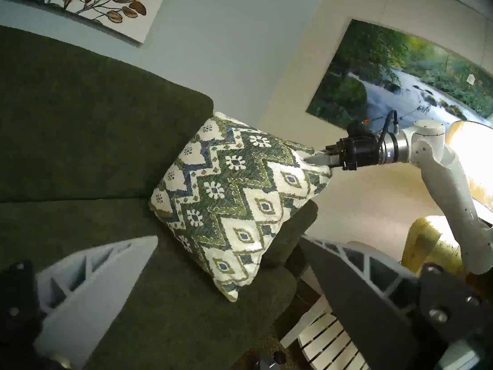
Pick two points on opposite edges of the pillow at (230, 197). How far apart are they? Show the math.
Actual size ≈ 37.5 cm
Edge pixels: (188, 252), (277, 137)
Apparent size = sqrt((277 - 188)^2 + (252 - 137)^2) = 145 px
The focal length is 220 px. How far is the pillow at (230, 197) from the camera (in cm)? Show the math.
Distance from the camera = focal length * actual size / apparent size = 220 * 37.5 / 145 = 56.9 cm
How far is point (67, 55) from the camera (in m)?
0.505
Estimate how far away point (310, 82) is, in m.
1.655
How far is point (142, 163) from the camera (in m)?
0.732
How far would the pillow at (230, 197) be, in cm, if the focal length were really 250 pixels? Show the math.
Distance from the camera = focal length * actual size / apparent size = 250 * 37.5 / 145 = 64.7 cm
